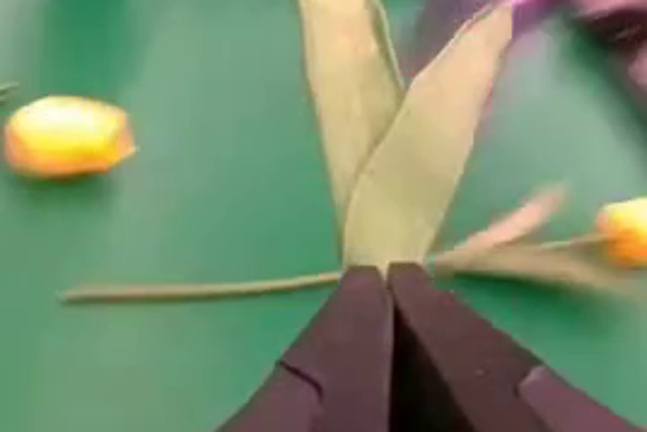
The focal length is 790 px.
d(the green leaf near <409, 179>, the yellow tulip near <66, 133>): 9 inches
the yellow tulip near <66, 133> measured length: 2 inches
